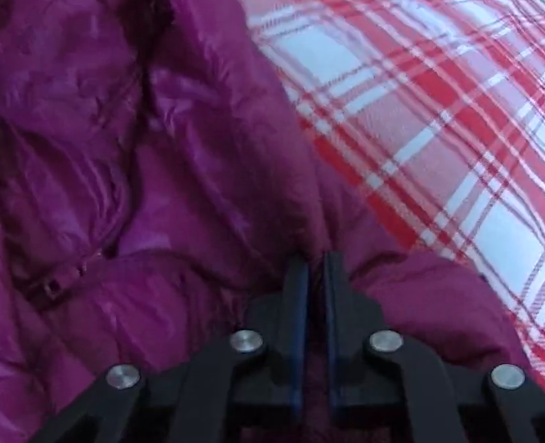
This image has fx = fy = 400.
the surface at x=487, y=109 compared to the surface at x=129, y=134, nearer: The surface at x=129, y=134
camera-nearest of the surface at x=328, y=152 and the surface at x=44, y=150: The surface at x=44, y=150
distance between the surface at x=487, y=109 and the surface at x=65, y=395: 31.4 centimetres
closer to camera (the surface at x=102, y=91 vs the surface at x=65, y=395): The surface at x=65, y=395
